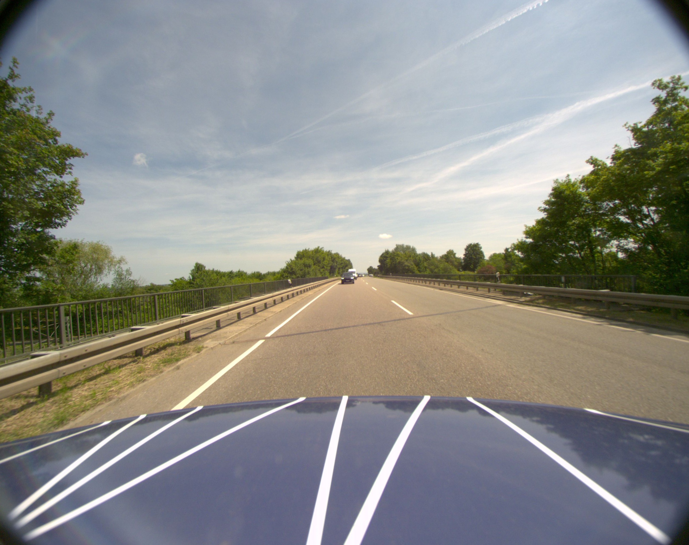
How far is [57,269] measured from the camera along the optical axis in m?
7.70

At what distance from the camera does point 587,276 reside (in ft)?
46.1

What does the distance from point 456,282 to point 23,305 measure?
2308cm

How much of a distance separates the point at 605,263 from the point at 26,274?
24245 mm

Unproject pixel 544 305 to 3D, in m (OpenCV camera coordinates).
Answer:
(8.26, 1.26, 10.04)

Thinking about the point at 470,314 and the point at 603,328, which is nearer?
the point at 603,328

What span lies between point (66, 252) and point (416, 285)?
91.5 feet

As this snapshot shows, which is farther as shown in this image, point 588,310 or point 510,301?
point 510,301

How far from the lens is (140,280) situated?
36500mm

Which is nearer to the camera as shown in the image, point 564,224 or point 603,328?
point 603,328

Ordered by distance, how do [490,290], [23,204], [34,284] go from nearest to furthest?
[23,204]
[34,284]
[490,290]

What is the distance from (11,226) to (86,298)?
125 feet

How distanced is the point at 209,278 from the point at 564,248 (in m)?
46.0

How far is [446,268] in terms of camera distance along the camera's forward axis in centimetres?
7920

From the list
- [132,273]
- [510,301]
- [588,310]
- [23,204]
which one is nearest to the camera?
[23,204]

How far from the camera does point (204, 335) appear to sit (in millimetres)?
6739

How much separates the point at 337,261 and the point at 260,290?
183 ft

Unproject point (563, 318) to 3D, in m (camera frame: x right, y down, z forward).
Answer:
(7.37, 1.47, 8.18)

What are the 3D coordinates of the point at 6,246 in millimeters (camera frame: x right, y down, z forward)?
(-7757, -652, 5527)

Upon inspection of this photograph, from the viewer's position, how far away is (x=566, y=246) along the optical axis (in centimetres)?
1234

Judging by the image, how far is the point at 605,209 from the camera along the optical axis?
11.1 m

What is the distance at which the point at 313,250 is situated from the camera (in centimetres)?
6167

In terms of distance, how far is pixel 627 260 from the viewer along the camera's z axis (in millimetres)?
10327
